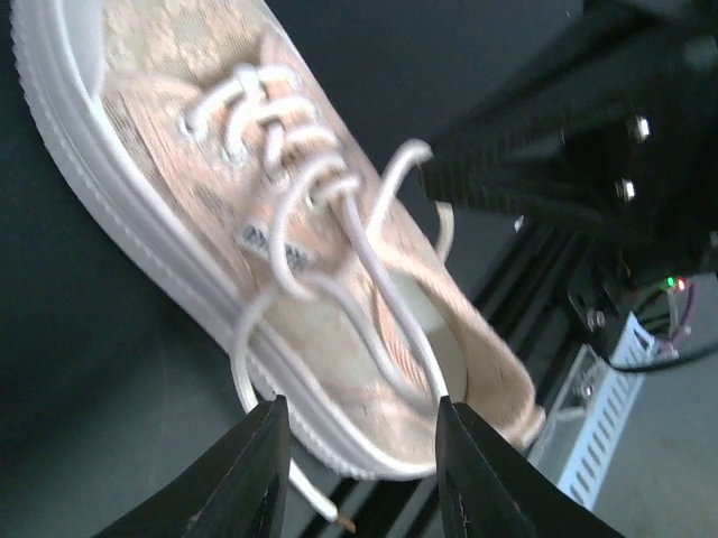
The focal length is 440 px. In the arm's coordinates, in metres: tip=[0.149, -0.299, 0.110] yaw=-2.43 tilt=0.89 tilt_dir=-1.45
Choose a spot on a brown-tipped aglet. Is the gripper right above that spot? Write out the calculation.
Brown-tipped aglet: at (342, 520)
Spot straight below the gripper: (223, 405)
Error right in the image ≈ 0.058 m
Error up in the image ≈ -0.050 m
Image right, in the arm's axes = (cos(yaw), sin(yaw)) = (cos(-2.43), sin(-2.43)) = (-0.757, -0.653)
Image up, in the arm's axes = (-sin(yaw), cos(yaw)) = (0.653, -0.757)
Move = error right · image right + error up · image up = 0.058 · (-0.757, -0.653) + (-0.050) · (0.653, -0.757) = (-0.077, 0.000) m
Target = tip + move = (0.149, -0.299) + (-0.077, 0.000) = (0.072, -0.299) m
Length of the move = √((-0.077)² + 0.000²) = 0.077 m
Lined up (within 0.02 m)? 0.077 ≥ 0.02, so no
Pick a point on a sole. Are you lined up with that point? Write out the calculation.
Sole: at (88, 154)
Spot straight below the gripper: (223, 405)
Error right in the image ≈ -0.060 m
Error up in the image ≈ 0.078 m
Image right, in the arm's axes = (cos(yaw), sin(yaw)) = (cos(-2.43), sin(-2.43)) = (-0.757, -0.653)
Image up, in the arm's axes = (-sin(yaw), cos(yaw)) = (0.653, -0.757)
Move = error right · image right + error up · image up = -0.060 · (-0.757, -0.653) + 0.078 · (0.653, -0.757) = (0.096, -0.020) m
Target = tip + move = (0.149, -0.299) + (0.096, -0.020) = (0.245, -0.319) m
Length of the move = √(0.096² + (-0.020)²) = 0.098 m
Lined up (within 0.02 m)? 0.098 ≥ 0.02, so no
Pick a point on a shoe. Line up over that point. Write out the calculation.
Shoe: at (185, 120)
Spot straight below the gripper: (223, 405)
Error right in the image ≈ -0.035 m
Error up in the image ≈ 0.091 m
Image right, in the arm's axes = (cos(yaw), sin(yaw)) = (cos(-2.43), sin(-2.43)) = (-0.757, -0.653)
Image up, in the arm's axes = (-sin(yaw), cos(yaw)) = (0.653, -0.757)
Move = error right · image right + error up · image up = -0.035 · (-0.757, -0.653) + 0.091 · (0.653, -0.757) = (0.086, -0.046) m
Target = tip + move = (0.149, -0.299) + (0.086, -0.046) = (0.235, -0.345) m
Length of the move = √(0.086² + (-0.046)²) = 0.098 m
Already lined up (within 0.02 m)? 0.098 ≥ 0.02, so no
